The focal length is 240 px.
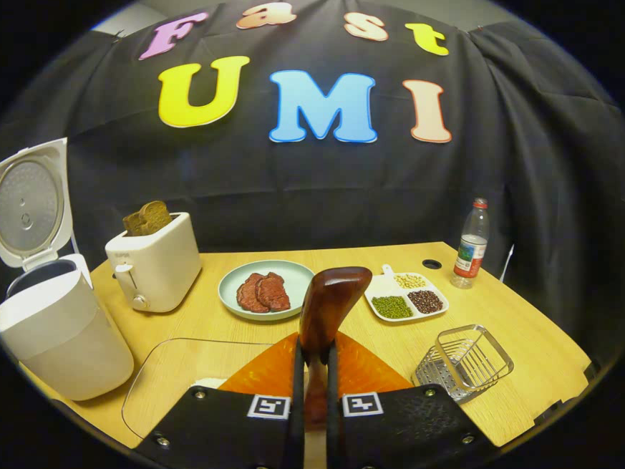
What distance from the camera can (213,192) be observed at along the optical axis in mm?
689

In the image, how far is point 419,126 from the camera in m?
0.674

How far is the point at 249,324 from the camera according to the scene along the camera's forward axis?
369 millimetres

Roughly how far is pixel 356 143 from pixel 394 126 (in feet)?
0.525

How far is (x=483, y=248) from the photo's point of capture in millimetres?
398

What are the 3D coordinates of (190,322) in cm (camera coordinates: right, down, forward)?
(-22.8, 18.6, 35.6)

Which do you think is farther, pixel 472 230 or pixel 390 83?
pixel 390 83

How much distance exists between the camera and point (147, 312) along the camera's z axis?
36.4 centimetres

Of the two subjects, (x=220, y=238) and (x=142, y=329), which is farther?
(x=220, y=238)

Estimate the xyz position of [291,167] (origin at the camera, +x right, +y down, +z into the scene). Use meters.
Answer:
(-0.068, -0.238, 0.695)

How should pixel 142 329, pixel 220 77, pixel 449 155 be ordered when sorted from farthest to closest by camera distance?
pixel 449 155 → pixel 220 77 → pixel 142 329

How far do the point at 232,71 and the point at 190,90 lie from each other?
15.7 cm

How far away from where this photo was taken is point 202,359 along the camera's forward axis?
274 mm

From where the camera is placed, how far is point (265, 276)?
0.504 m

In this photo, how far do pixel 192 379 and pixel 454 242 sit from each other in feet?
3.184

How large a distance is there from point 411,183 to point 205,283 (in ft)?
2.405

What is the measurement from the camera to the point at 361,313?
1.294 feet
